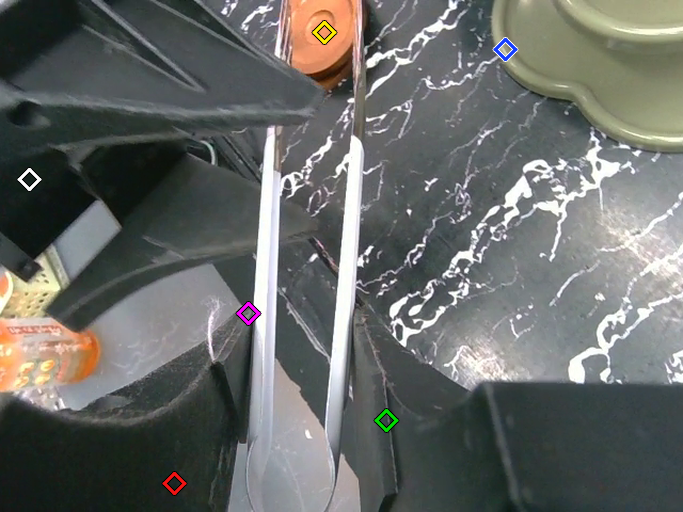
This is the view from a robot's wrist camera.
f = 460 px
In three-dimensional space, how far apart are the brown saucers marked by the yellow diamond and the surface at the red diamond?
529 mm
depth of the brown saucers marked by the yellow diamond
514 mm
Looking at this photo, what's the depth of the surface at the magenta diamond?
133 mm
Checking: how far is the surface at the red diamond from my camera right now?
66 mm
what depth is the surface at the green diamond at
75 mm
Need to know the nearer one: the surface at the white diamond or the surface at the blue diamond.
the surface at the white diamond
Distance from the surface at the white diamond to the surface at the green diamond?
150 mm
